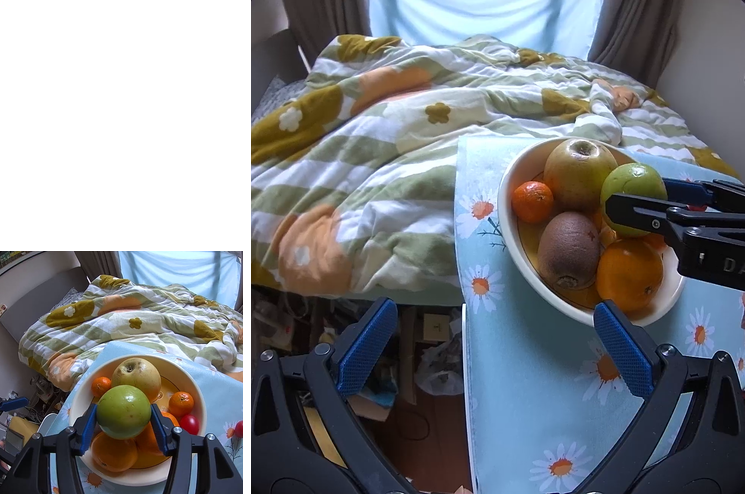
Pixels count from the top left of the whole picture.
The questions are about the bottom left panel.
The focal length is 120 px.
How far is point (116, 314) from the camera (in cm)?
58.3
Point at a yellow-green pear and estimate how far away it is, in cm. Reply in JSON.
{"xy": [138, 372], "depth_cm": 14.3}
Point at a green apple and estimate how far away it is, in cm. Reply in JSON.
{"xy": [123, 412], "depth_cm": 9.4}
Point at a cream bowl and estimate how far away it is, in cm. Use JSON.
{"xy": [198, 392], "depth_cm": 14.5}
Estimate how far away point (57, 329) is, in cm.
63.2
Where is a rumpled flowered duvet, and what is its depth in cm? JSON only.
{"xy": [142, 325], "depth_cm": 54.5}
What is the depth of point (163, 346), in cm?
44.5
